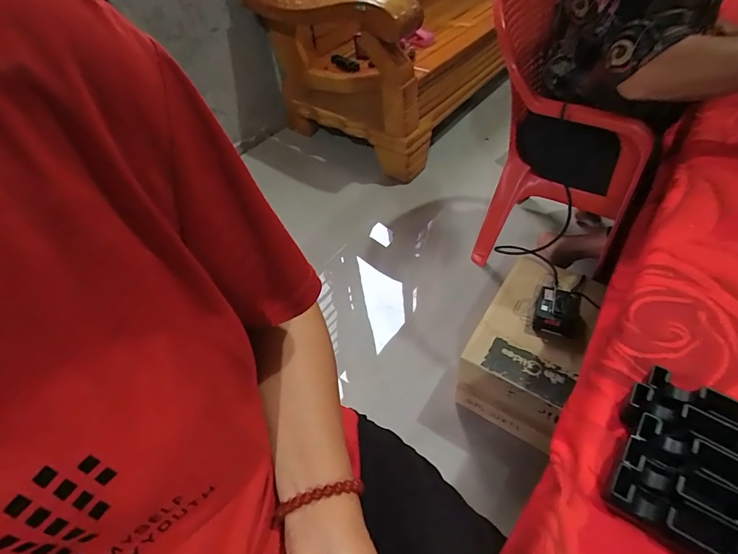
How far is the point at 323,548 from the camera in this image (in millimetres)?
257

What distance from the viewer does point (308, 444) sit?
0.985ft

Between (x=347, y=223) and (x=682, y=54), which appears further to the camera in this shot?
(x=347, y=223)

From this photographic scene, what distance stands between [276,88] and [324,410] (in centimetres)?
144.8

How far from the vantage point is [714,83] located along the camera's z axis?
57.0cm

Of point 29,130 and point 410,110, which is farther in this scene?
point 410,110

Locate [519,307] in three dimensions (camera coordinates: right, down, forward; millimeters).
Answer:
(318, 64, 817)

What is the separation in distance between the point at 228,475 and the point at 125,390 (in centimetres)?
10.1

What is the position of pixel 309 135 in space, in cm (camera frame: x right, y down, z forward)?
(-25.6, -60.9, 166.3)

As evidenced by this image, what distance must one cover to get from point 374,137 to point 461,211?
1.352ft

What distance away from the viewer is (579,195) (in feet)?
2.859

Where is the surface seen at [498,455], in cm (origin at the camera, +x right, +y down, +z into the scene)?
(30.6, 42.4, 91.7)

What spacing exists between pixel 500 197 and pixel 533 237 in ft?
0.686

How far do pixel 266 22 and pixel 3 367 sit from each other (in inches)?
56.54

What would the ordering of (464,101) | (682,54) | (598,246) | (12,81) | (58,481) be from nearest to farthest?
(12,81)
(58,481)
(682,54)
(598,246)
(464,101)

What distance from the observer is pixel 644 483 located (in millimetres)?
301

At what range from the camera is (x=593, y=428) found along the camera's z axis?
0.341 meters

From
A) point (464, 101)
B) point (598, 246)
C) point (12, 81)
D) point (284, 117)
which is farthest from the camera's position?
point (464, 101)

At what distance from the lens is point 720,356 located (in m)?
0.378

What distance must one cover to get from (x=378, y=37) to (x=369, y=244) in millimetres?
887

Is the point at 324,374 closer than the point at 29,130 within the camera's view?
No

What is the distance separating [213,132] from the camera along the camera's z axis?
20.9cm

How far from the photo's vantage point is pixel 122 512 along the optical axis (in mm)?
195
